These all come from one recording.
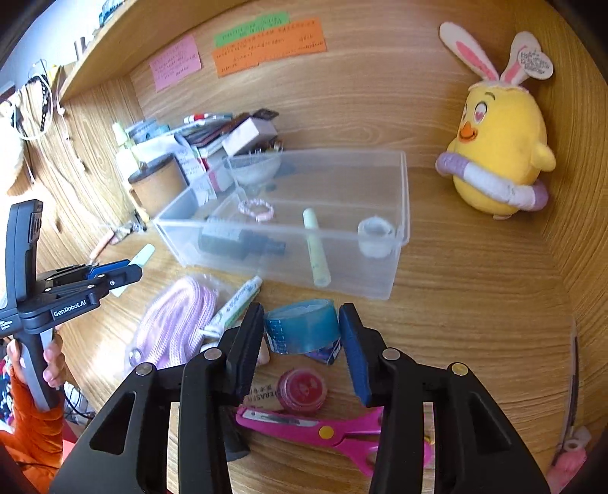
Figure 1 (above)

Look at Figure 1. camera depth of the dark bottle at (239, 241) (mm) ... 203
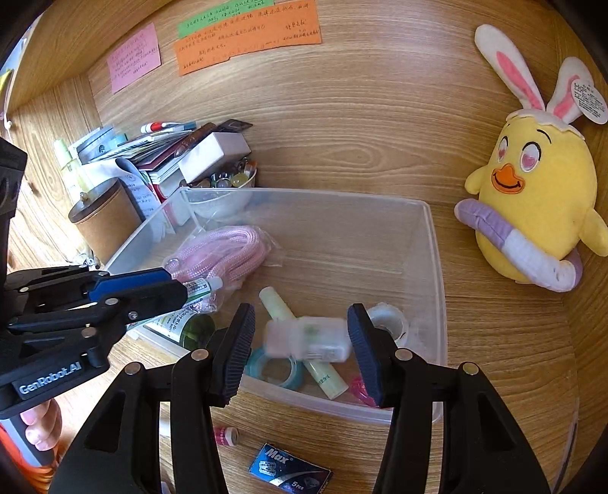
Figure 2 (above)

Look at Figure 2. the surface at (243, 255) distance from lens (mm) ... 212
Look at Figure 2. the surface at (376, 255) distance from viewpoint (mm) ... 228
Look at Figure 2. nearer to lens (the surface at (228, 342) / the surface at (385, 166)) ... surface at (228, 342)
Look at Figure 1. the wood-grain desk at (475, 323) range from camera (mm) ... 151
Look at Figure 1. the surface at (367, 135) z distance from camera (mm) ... 348
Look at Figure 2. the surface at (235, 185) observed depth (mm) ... 272
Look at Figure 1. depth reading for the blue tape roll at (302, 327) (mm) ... 103
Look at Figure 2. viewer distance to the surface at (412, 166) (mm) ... 266
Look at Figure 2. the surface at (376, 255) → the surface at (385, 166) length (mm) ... 131
